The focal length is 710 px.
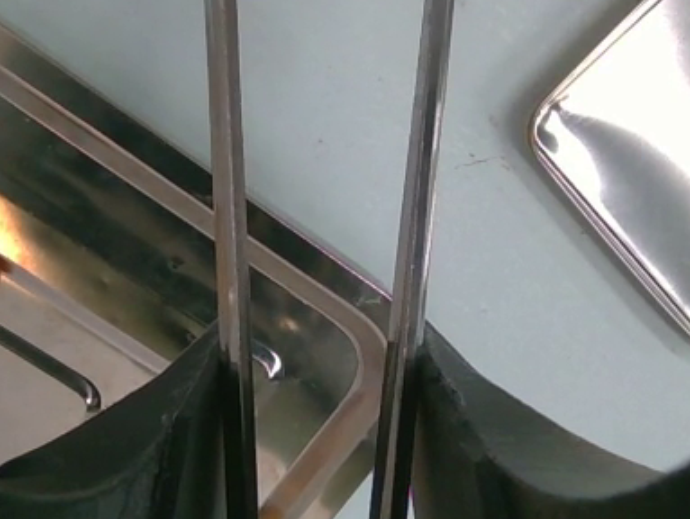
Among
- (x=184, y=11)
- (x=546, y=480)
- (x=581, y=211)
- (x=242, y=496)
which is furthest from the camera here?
(x=581, y=211)

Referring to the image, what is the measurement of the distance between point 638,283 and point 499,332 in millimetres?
49

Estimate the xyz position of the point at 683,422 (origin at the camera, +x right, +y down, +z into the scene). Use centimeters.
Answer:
(12.1, 5.8, 25.4)

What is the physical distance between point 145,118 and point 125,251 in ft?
0.140

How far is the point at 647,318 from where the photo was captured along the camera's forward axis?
0.242m

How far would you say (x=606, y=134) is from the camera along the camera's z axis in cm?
22.5

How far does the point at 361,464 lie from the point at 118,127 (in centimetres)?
13.7

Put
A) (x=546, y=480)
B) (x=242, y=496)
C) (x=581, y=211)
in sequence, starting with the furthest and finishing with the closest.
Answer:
1. (x=581, y=211)
2. (x=242, y=496)
3. (x=546, y=480)

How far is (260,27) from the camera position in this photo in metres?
0.211

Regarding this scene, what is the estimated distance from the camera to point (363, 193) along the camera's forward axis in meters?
0.225

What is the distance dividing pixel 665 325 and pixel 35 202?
21.2cm

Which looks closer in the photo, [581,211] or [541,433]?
[541,433]

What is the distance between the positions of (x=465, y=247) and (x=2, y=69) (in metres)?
0.153

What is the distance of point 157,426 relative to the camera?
0.090m

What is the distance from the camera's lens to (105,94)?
0.212m

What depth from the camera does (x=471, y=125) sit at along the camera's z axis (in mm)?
222

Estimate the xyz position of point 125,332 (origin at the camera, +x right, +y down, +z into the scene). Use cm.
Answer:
(-7.3, 2.4, 23.1)

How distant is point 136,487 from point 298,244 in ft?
0.513

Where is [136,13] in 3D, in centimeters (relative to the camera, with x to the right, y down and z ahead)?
(-6.2, -7.3, 20.7)

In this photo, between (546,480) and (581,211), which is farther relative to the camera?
(581,211)

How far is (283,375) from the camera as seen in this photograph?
23.8 cm

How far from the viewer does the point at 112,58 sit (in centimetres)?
21.0
